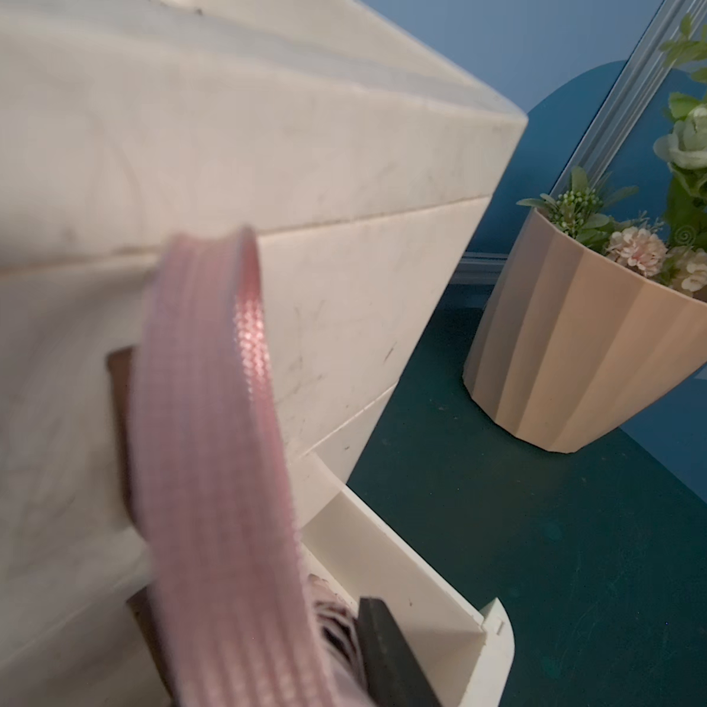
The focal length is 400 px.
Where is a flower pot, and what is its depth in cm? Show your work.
Position in the image: (590, 340)
Edge pixels: (553, 450), (638, 274)
Span in the image = sqrt((638 - 553)**2 + (450 - 274)**2) = 195 px
Physical span ~ 16.1 cm
Distance from the camera = focal length * physical span / span in the image = 400 * 16.1 / 195 = 33.0 cm
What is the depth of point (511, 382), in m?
0.37
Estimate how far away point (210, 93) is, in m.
0.05
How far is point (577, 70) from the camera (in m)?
0.43
